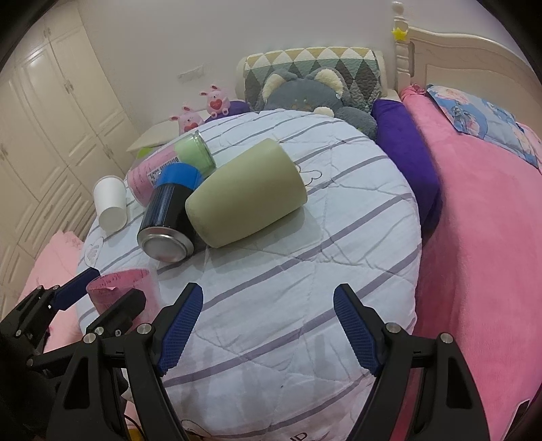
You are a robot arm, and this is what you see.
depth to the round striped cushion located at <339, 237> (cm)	18.9
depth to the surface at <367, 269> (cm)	16.4
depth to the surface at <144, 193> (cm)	26.4
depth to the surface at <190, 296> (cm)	10.0
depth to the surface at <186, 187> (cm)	22.3
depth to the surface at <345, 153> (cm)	26.0
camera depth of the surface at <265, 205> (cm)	18.2
